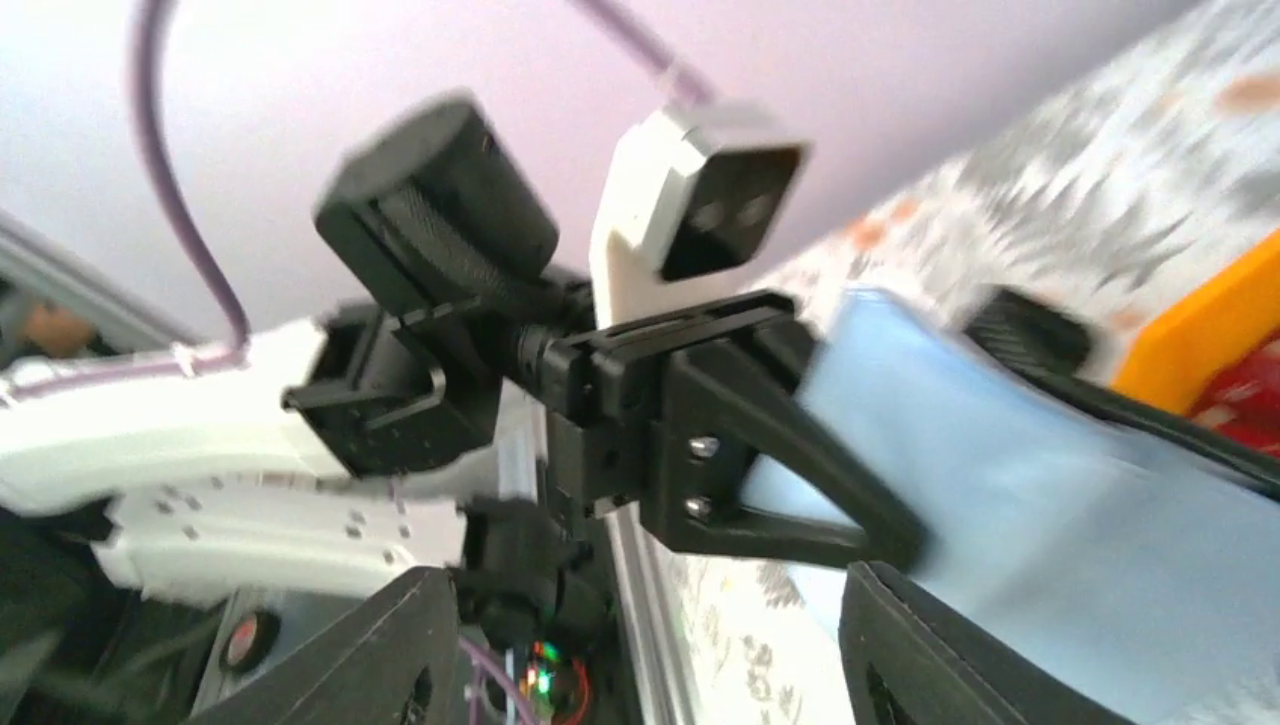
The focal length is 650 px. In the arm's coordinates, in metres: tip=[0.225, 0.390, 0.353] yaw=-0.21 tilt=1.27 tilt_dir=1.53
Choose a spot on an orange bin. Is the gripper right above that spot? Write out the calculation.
Orange bin: pixel (1224, 320)
Spot straight below the gripper: below the picture
Offset right in the picture ≈ 0.194 m
Offset up in the picture ≈ 0.221 m
Picture right, in the arm's axes = (cos(yaw), sin(yaw)) = (cos(-0.21), sin(-0.21)) = (0.978, -0.208)
Picture up, in the arm's axes = (-sin(yaw), cos(yaw)) = (0.208, 0.978)
Move = offset right × picture right + offset up × picture up = 0.194 × (0.978, -0.208) + 0.221 × (0.208, 0.978) = (0.236, 0.176) m
New position = tip + move = (0.225, 0.390) + (0.236, 0.176) = (0.461, 0.566) m
Length of the move = √(0.236² + 0.176²) = 0.294 m
Lined up (within 0.02 m)? 0.294 ≥ 0.02, so no
